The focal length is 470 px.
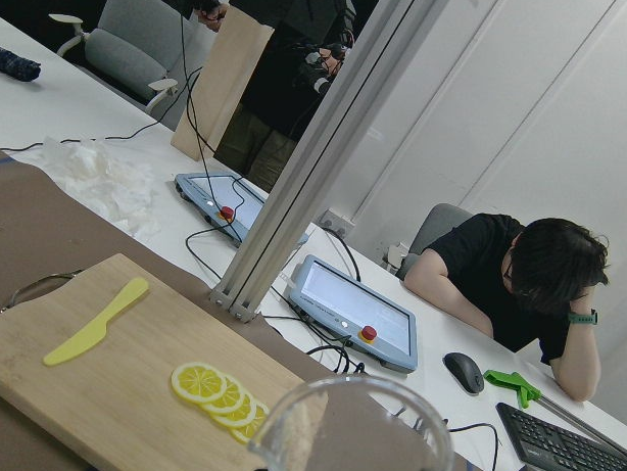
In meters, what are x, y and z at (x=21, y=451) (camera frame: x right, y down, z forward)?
(-0.240, 0.178, 0.385)

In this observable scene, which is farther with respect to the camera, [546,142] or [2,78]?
[546,142]

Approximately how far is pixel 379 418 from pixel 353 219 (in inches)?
97.36

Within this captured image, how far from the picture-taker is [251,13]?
114.2cm

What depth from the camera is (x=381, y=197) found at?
100.71 inches

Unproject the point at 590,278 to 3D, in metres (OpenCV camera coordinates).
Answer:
(0.665, 0.103, 1.136)

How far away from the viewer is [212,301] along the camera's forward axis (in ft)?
2.14

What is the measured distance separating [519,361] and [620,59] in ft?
5.20

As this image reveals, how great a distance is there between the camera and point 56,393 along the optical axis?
0.42 m

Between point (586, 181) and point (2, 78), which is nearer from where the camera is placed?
point (2, 78)

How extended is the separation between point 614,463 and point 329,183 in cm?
101.2

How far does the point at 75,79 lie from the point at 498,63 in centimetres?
180.6

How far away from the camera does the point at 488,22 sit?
7.082ft

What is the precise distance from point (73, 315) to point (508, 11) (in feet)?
7.42

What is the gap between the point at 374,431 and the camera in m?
0.16

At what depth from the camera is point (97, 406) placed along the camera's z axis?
43.3 centimetres

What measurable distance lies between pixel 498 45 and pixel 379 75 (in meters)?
1.97

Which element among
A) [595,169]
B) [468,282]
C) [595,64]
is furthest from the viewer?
[595,169]

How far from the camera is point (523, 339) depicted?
135.5 centimetres

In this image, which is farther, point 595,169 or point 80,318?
point 595,169

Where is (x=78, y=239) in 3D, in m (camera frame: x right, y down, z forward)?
(-0.315, 0.005, 0.630)

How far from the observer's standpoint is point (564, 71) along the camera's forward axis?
7.063ft

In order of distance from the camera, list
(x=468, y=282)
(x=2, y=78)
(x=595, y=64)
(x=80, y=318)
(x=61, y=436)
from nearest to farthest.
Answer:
(x=61, y=436), (x=80, y=318), (x=2, y=78), (x=468, y=282), (x=595, y=64)
